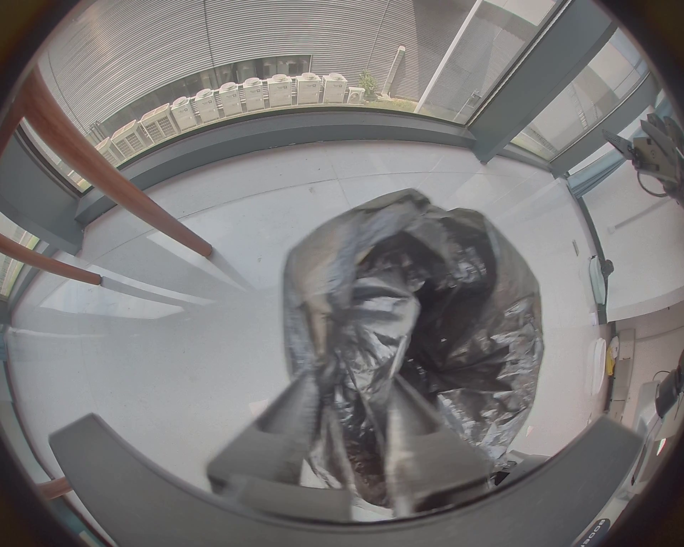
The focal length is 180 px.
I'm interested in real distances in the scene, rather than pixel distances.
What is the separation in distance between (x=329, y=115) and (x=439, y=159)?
386 mm

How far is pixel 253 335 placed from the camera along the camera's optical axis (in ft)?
0.978

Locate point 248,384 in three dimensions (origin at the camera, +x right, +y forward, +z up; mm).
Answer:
(-162, 273, -194)

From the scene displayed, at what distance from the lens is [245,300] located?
311mm

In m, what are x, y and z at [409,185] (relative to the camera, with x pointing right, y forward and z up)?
(0.186, 0.457, 0.239)

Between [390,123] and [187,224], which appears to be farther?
[390,123]

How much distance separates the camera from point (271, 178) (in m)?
0.384

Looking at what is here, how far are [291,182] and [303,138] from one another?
146 millimetres

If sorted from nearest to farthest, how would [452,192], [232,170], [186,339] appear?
[186,339] → [232,170] → [452,192]

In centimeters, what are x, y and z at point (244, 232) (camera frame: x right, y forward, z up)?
(-19.4, 34.2, 8.3)

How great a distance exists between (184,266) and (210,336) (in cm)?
15.0

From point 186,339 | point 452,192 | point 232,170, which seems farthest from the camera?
point 452,192

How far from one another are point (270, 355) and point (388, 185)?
0.466 meters

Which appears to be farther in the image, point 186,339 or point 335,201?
point 335,201

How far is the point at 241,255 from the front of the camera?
0.330m

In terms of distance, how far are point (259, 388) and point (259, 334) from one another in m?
0.096

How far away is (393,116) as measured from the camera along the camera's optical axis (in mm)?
469

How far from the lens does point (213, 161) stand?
365mm

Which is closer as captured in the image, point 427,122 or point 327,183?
point 327,183

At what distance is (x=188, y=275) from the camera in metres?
0.299

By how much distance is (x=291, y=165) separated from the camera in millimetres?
403

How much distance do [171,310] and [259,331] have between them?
0.188 m

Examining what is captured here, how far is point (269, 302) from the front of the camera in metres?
0.319
